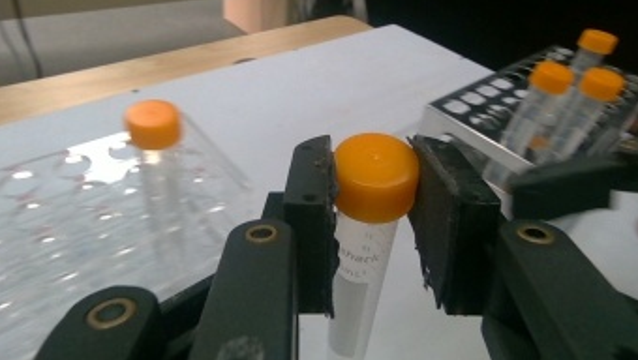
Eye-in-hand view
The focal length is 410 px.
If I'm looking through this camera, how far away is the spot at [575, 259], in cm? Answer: Around 6.3 centimeters
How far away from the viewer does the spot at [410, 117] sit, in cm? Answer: Around 41.6 centimeters
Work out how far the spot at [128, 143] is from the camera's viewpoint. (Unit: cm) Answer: Around 22.5 centimeters
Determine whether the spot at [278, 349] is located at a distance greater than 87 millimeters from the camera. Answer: No
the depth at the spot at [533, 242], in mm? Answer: Around 67 millimeters
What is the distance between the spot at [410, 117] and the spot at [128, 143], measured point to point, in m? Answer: Around 0.279 meters
